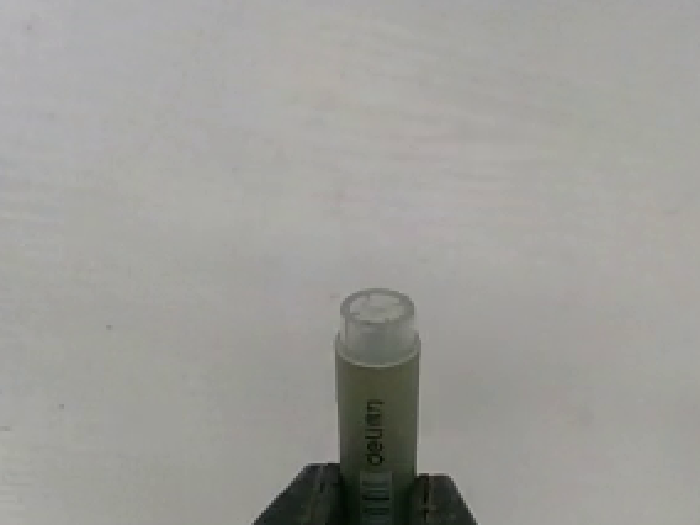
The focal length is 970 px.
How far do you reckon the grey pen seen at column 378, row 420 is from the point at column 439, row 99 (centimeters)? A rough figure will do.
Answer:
14 cm
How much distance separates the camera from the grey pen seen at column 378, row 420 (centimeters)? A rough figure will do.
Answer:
13 cm
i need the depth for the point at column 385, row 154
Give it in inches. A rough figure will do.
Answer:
10 in
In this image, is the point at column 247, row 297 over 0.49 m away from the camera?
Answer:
no
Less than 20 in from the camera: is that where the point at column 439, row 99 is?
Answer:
yes
